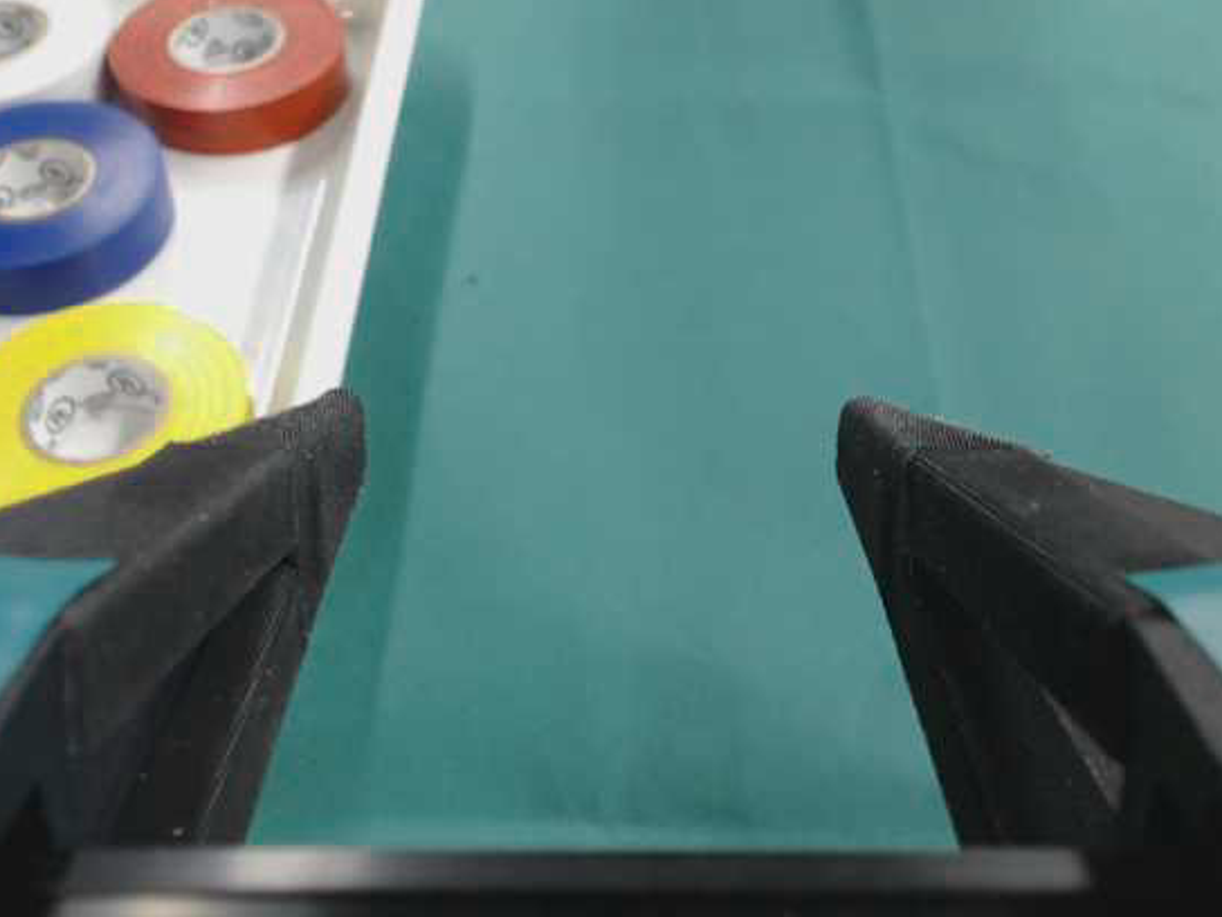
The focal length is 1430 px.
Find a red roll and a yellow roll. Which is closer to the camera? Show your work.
Red roll: at (230, 61), depth ~ 45.9 cm
Yellow roll: at (104, 383), depth ~ 37.1 cm
Comparison: 37.1 < 45.9
Closer: yellow roll
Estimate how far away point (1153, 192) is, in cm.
44.4
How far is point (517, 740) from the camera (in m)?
0.32
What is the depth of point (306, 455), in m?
0.14
